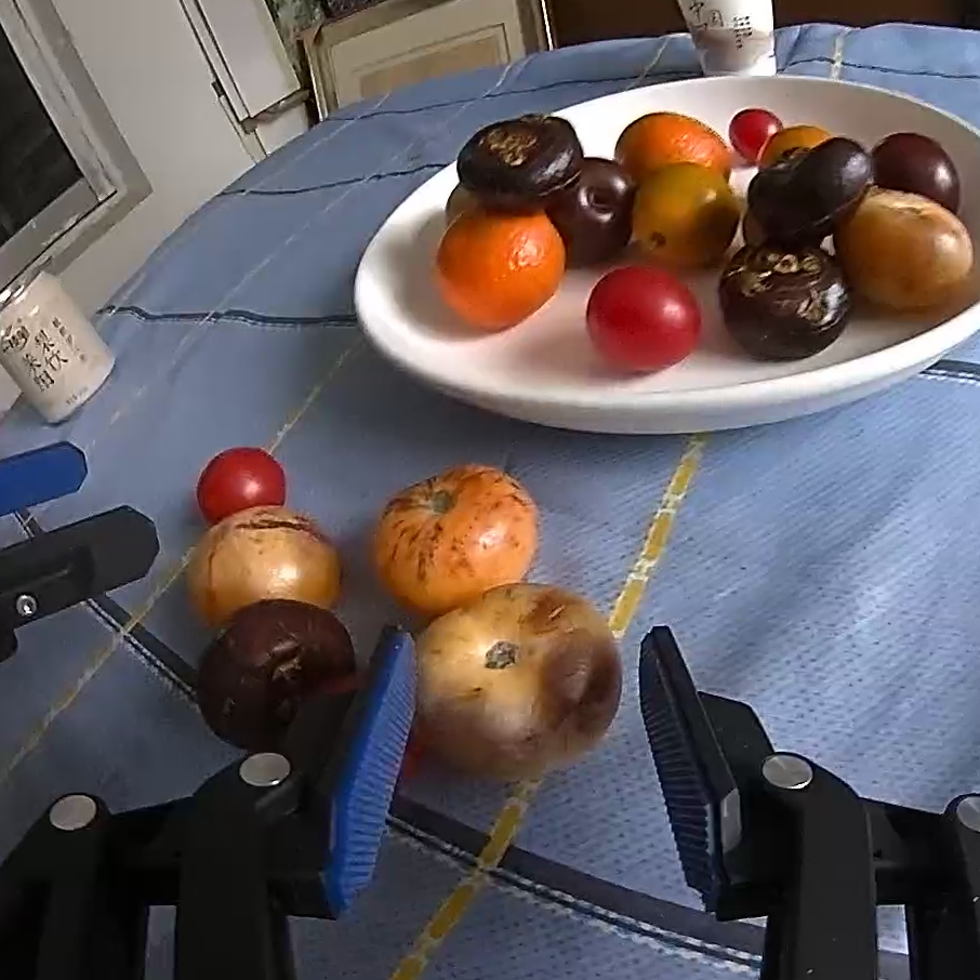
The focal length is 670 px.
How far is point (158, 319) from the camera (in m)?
0.402
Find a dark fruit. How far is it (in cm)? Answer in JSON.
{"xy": [273, 671], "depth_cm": 12.9}
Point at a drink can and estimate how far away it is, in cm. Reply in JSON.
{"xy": [51, 357], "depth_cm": 32.4}
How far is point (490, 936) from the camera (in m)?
0.112
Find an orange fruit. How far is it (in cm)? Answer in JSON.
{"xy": [453, 541], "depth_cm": 14.9}
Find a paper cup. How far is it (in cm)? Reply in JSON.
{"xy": [727, 18], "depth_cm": 35.0}
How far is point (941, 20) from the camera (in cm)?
79.5
